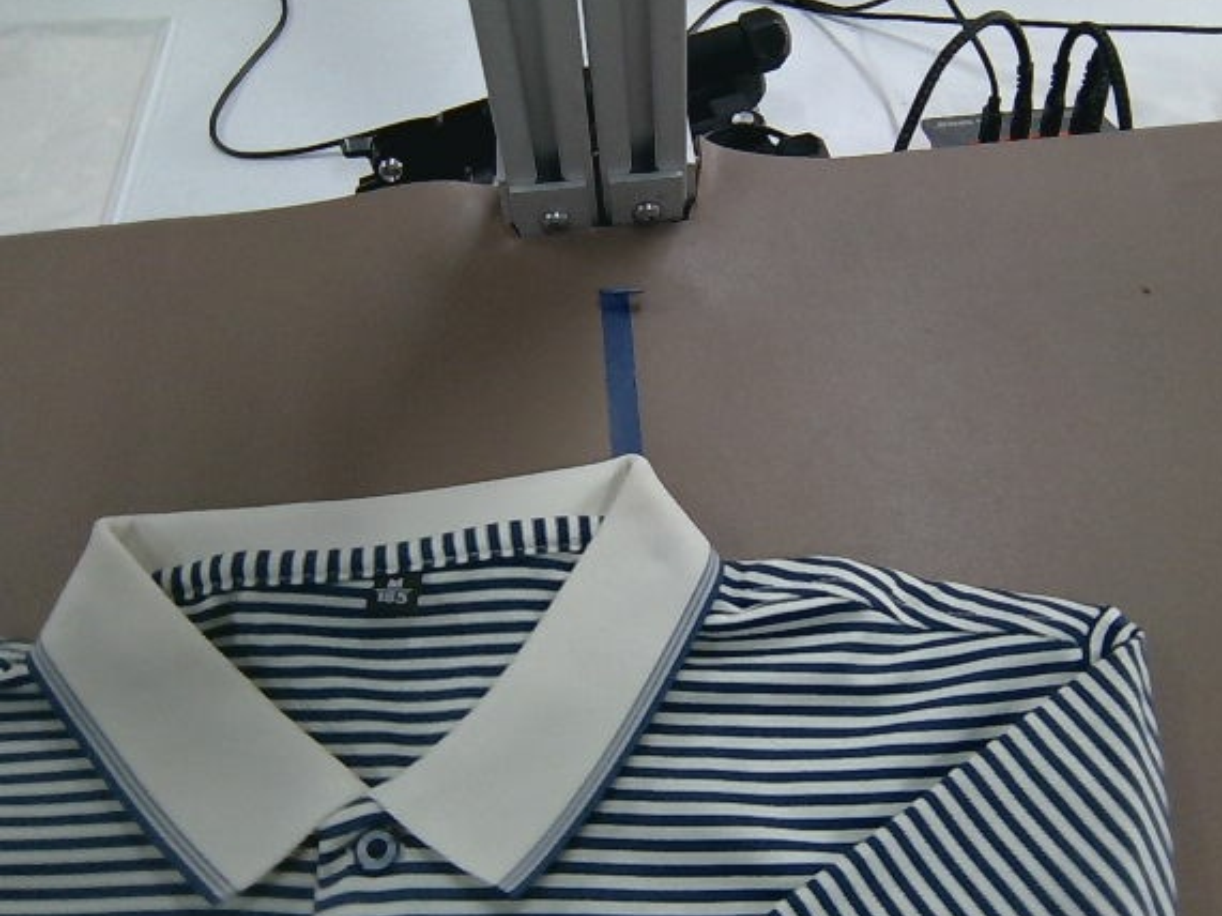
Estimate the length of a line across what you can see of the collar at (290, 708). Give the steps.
Actual span ~ 16.3 cm
Endpoints: (76, 734), (677, 662)
Span in the image = sqrt((677 - 76)**2 + (734 - 662)**2) = 605 px
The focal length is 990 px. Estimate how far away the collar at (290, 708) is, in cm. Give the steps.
Distance = focal length * actual span / span in the image = 990 * 16.3 / 605 = 26.7 cm
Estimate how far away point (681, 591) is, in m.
0.281
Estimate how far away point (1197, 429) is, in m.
0.320
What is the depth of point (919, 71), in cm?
55.2
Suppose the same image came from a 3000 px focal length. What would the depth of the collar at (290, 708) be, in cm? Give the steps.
Distance = focal length * actual span / span in the image = 3000 * 16.3 / 605 = 80.8 cm
